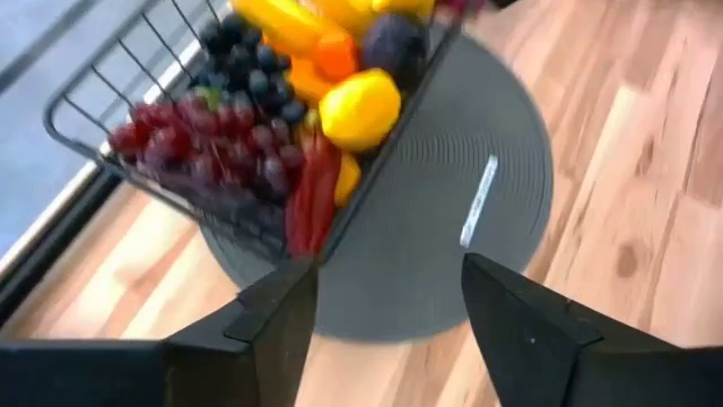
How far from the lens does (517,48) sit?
42.2 centimetres

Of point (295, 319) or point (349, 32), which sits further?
point (349, 32)

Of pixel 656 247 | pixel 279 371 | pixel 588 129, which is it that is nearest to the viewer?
pixel 279 371

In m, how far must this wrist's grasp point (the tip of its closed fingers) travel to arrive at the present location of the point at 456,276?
0.24

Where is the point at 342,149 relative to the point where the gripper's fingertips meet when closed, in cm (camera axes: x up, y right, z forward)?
(6.6, -2.7, 18.9)

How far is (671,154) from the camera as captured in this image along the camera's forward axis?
0.38 meters

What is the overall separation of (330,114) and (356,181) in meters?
0.07

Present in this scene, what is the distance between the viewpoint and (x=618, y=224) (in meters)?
0.36

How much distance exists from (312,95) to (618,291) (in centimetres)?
33.2

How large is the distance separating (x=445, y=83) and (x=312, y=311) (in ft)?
1.18

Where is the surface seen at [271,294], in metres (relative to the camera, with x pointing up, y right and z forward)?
(-0.018, -0.019, 0.076)

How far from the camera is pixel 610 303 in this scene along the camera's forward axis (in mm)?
332

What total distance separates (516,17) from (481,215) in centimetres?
25.9

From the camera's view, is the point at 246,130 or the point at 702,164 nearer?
the point at 246,130

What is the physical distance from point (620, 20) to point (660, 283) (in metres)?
0.32

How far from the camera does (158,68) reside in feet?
1.29

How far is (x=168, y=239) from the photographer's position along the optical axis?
0.34 meters

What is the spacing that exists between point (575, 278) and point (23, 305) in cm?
49.8

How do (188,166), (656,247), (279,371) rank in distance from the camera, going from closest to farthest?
(279,371)
(188,166)
(656,247)

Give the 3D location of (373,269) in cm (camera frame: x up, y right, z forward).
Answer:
(-5.7, 0.9, 33.6)

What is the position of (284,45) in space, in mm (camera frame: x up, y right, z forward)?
(143, -71, 323)

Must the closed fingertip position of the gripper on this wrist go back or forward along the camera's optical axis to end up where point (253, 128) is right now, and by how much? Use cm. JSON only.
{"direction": "forward", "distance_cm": 16.2}

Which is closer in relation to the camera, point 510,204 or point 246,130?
point 246,130

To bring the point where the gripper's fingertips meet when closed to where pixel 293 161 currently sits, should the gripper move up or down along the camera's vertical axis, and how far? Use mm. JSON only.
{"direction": "up", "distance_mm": 54}

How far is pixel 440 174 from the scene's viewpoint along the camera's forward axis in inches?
14.45

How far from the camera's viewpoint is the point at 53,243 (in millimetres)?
327

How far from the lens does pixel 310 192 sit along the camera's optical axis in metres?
0.29
